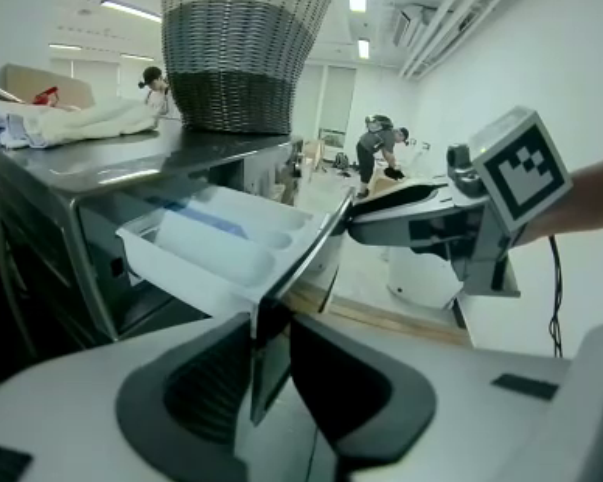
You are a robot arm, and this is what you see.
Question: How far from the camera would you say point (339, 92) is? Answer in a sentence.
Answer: The distance between the lens and point (339, 92) is 409.0 cm.

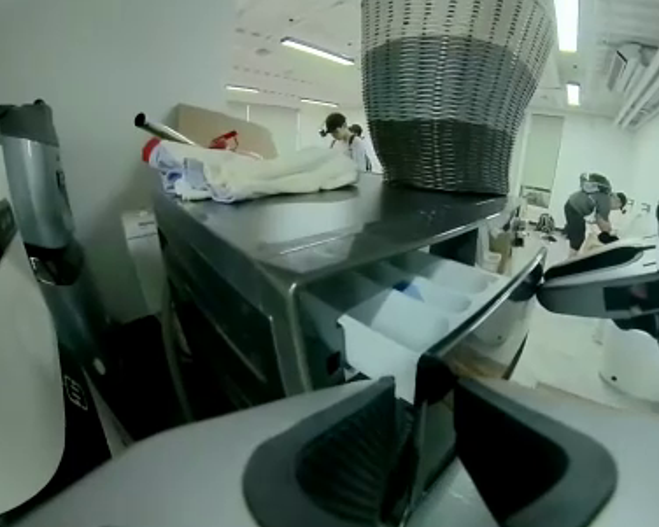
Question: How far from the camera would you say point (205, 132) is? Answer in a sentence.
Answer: The distance between the lens and point (205, 132) is 124.6 cm.

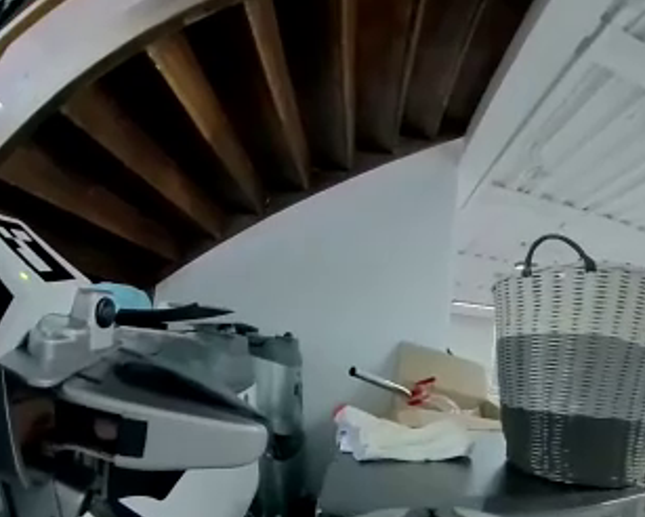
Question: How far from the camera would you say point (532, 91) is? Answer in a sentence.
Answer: The distance between the lens and point (532, 91) is 132.1 cm.

